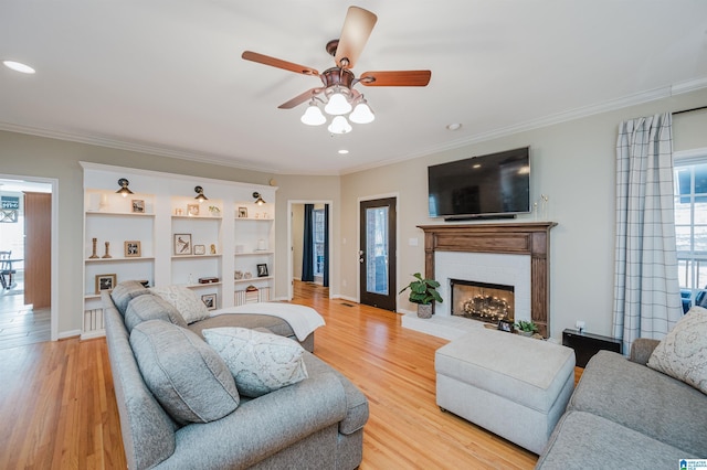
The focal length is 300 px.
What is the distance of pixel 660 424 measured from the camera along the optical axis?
1362mm

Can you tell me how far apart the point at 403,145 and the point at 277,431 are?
404 cm

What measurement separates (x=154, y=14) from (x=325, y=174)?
4.48 metres

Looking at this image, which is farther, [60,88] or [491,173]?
[491,173]

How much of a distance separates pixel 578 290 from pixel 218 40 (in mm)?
4125

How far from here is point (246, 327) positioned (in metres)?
2.72

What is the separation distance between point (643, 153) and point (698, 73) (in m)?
0.69

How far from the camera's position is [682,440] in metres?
1.28

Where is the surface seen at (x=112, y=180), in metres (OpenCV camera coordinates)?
(-3.19, -0.72, 3.96)

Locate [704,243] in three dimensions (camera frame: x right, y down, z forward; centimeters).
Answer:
(325, 8, 277)

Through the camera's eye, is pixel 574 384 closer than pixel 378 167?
Yes

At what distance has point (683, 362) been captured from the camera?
5.57 ft

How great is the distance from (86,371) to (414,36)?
4.14 meters

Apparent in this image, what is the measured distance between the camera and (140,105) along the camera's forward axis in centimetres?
307

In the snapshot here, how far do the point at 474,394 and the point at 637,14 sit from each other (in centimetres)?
264

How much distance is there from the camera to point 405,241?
16.6 ft

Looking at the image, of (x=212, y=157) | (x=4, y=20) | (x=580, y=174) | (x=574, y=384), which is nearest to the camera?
(x=4, y=20)

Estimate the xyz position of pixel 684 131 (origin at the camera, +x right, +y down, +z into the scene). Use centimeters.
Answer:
(301, -94, 272)

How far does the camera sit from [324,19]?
6.16ft

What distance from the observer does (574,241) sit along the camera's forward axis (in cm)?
331

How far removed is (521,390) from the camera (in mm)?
1825

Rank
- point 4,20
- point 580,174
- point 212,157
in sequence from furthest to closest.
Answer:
point 212,157 → point 580,174 → point 4,20

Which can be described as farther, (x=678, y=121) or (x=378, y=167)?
(x=378, y=167)
